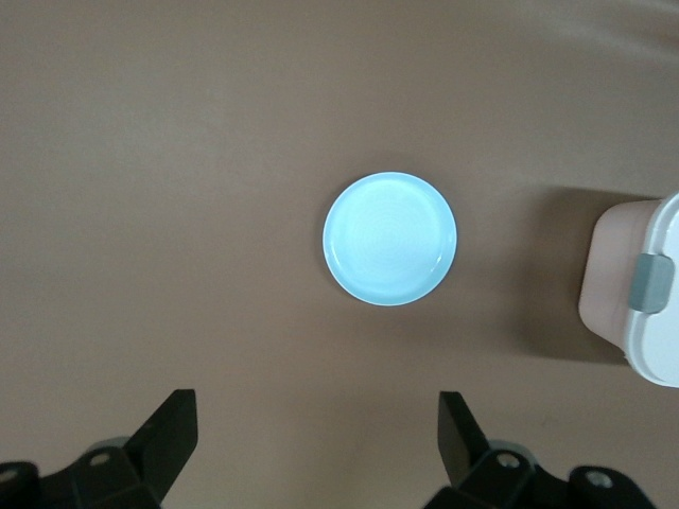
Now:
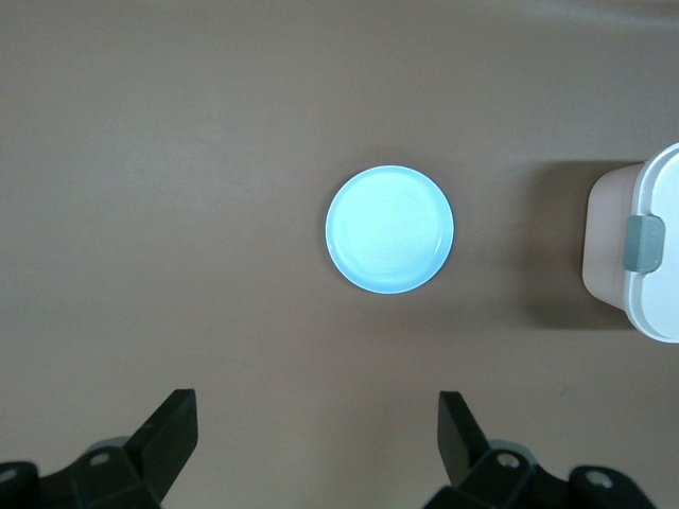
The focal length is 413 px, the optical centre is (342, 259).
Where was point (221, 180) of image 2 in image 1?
[217, 168]
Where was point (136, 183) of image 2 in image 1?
[125, 161]
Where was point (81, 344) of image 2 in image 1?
[47, 326]
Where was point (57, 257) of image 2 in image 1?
[30, 230]
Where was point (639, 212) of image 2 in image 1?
[650, 251]
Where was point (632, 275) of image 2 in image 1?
[636, 314]
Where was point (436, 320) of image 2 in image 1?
[427, 337]
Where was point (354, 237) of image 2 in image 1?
[353, 242]
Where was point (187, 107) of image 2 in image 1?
[189, 86]
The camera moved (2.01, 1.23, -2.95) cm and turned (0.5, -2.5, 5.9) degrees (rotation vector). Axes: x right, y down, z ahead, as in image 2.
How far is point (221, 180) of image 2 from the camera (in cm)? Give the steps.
In image 1: (217, 168)
Lens distortion: small
With the camera's turn undone = (217, 168) rotated by (-0.5, 2.5, -5.9) degrees = (228, 185)
Parallax in x = 228 - 221 = 7 px, too small to triangulate
Estimated depth ≈ 60.1 cm
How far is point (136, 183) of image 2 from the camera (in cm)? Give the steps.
In image 1: (125, 161)
Lens distortion: small
With the camera's turn undone = (125, 161) rotated by (-0.5, 2.5, -5.9) degrees = (139, 188)
Parallax in y = 188 - 183 = 5 px, too small to triangulate
Estimated depth ≈ 59.9 cm
